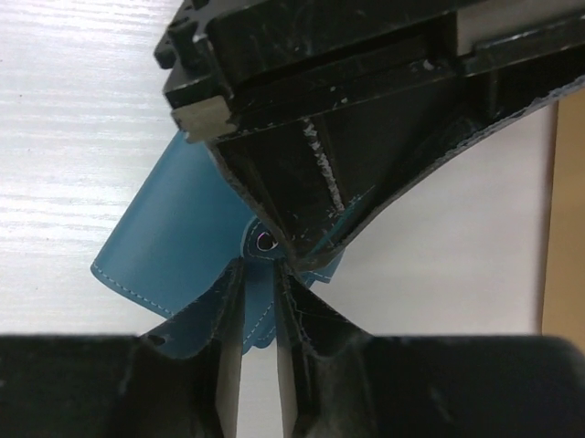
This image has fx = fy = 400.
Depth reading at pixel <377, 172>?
About 11.2 cm
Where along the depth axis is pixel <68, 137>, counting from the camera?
About 14.1 cm
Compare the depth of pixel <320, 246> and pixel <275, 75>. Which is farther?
Pixel <320, 246>
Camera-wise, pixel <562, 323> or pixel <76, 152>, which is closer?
Pixel <76, 152>
